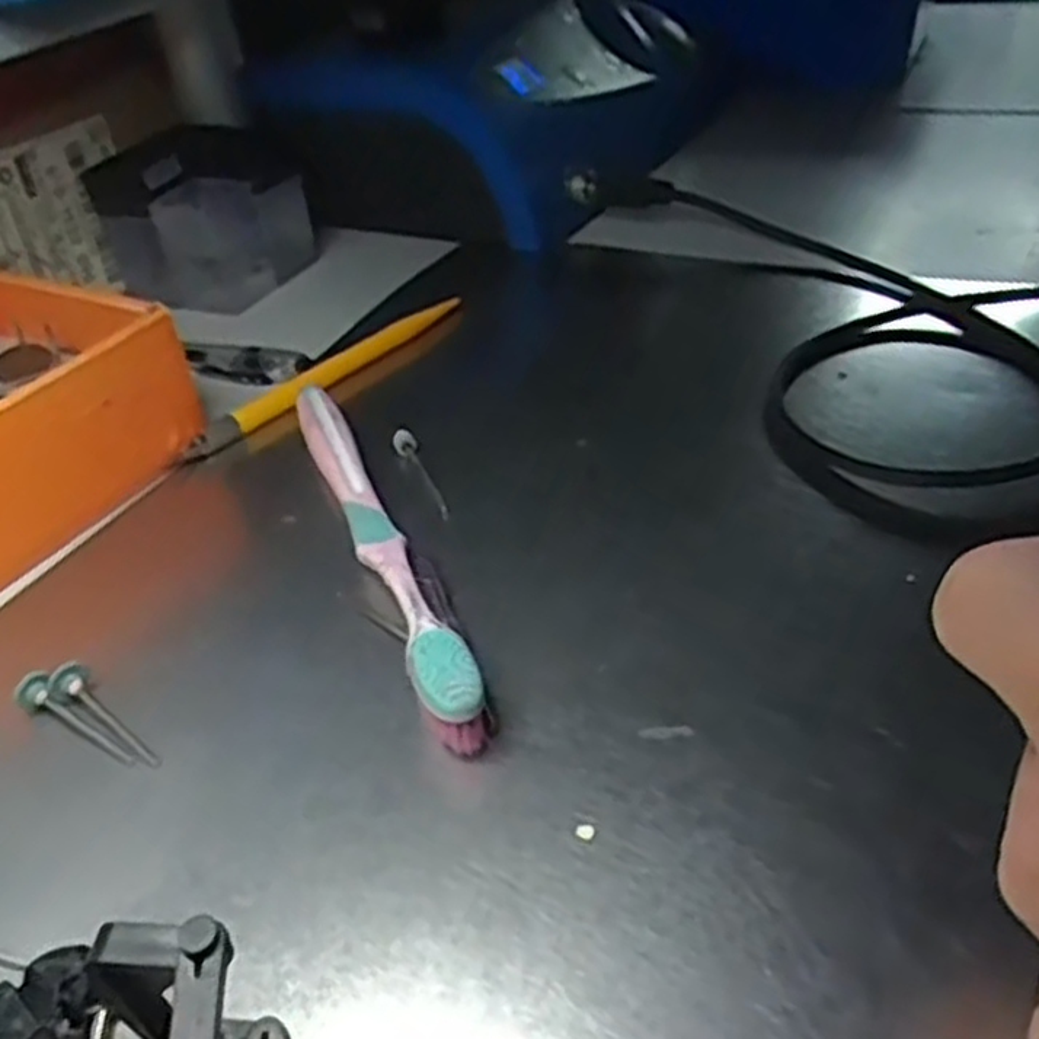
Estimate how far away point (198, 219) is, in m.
0.445
